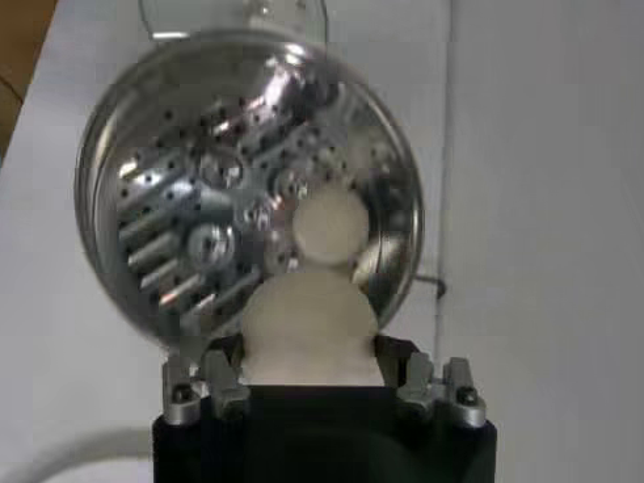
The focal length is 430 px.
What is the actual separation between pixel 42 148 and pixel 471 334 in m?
0.592

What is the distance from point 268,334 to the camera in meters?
0.227

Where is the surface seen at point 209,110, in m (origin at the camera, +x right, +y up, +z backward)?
(-0.114, 0.131, -0.423)

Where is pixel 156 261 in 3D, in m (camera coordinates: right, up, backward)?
(-0.148, -0.018, -0.372)

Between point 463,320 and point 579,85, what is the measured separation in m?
0.317

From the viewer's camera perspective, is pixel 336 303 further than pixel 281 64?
No

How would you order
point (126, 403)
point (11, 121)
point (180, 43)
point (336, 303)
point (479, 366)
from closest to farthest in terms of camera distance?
point (336, 303) < point (180, 43) < point (126, 403) < point (479, 366) < point (11, 121)

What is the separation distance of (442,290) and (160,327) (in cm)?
43.0

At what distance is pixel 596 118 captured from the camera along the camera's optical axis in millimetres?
480

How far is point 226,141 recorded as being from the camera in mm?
421

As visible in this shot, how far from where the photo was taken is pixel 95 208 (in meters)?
0.337

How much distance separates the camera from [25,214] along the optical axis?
0.471 meters

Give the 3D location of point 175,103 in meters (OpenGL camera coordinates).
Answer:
(-0.144, 0.135, -0.410)

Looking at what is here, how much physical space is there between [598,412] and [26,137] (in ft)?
2.219

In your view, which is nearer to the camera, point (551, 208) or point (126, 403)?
point (126, 403)

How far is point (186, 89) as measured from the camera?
1.367 feet

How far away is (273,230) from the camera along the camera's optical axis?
1.371 feet

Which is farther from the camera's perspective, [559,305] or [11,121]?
[11,121]

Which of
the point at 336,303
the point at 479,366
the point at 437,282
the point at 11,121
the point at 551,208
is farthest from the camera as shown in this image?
the point at 11,121

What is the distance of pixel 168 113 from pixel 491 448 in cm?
38.2

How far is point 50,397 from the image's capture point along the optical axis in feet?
1.445

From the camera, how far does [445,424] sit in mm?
157

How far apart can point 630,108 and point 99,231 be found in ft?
1.698
